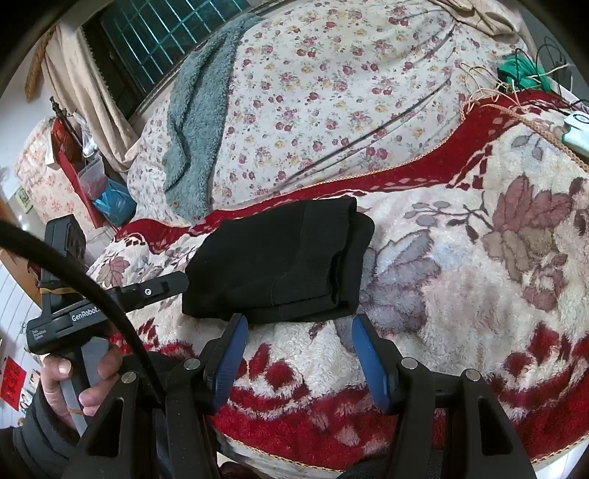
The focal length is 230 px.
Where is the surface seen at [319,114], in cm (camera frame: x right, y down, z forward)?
(5.5, -34.9, 45.5)

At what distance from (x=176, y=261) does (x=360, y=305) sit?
1.469 ft

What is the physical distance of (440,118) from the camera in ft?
1.089

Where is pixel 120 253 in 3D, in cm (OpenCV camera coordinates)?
(-64.4, -3.1, 65.1)

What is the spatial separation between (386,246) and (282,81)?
512 millimetres

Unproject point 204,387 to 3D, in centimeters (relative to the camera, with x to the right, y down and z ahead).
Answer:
(-3.3, 4.5, 6.7)

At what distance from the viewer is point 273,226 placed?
245mm

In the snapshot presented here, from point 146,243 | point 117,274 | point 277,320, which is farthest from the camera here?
point 146,243

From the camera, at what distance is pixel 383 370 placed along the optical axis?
0.236ft

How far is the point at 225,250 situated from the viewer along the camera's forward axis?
265 millimetres

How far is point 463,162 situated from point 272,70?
50.6 cm

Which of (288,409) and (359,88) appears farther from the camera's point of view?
(359,88)

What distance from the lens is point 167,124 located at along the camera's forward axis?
22.48 inches

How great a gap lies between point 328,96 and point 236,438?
2.135ft

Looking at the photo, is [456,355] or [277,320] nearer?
[456,355]

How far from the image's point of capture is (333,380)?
0.167 m

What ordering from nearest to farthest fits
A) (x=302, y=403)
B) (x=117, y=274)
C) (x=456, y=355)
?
(x=456, y=355) → (x=302, y=403) → (x=117, y=274)

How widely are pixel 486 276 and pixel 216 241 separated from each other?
0.317m

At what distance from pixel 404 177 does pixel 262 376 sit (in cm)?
40.3

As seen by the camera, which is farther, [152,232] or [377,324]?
[152,232]

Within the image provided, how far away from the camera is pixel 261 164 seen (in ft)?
1.791

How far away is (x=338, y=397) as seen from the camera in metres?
0.156

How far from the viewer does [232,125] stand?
0.553m
